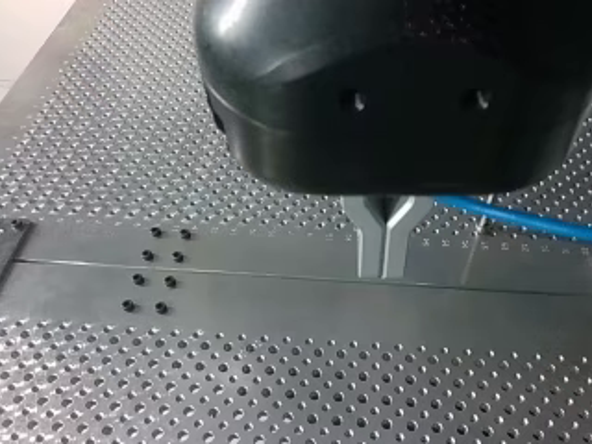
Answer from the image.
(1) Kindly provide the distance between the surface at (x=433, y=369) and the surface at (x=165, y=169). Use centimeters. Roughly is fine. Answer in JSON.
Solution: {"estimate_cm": 37}
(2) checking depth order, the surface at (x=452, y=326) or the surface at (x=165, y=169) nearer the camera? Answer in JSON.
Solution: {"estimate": "surface at (x=452, y=326)"}
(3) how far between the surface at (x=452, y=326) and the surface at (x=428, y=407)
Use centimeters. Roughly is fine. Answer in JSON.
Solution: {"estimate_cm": 8}
